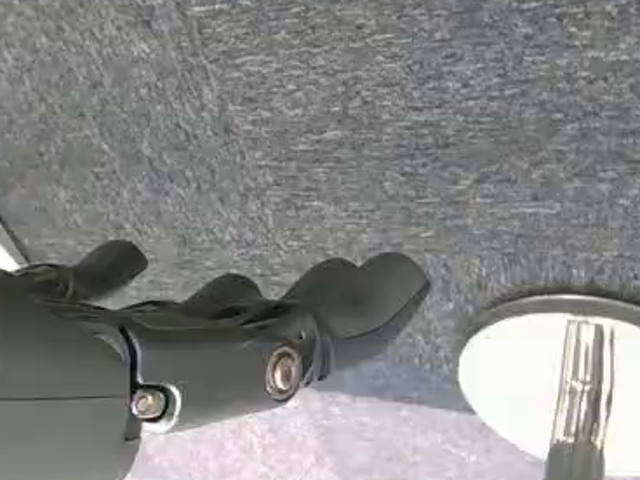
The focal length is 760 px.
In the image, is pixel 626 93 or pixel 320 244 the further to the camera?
pixel 320 244

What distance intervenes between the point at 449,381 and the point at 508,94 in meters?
0.500

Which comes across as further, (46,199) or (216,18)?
(46,199)

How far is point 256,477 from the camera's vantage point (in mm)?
1549

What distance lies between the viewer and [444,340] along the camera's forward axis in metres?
1.055

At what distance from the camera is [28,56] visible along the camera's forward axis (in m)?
0.912

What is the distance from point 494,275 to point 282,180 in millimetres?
277

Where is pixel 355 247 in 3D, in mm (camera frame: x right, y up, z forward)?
(42, -8, 978)

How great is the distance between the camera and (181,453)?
1.578 metres

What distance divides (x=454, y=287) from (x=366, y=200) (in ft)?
0.542

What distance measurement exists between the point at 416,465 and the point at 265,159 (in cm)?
65.1

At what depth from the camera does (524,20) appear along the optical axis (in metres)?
0.693

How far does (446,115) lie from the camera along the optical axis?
79.2 cm

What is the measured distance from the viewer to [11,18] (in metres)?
0.873

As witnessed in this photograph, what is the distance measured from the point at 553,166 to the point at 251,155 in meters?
0.343

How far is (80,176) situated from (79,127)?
95 millimetres

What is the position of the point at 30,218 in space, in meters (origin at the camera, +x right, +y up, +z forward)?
(-0.468, 0.034, 1.169)

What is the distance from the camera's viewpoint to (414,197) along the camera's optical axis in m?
0.887

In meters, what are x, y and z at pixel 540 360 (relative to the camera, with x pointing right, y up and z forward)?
(0.260, -0.143, 0.963)

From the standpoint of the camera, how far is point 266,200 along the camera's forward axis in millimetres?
967
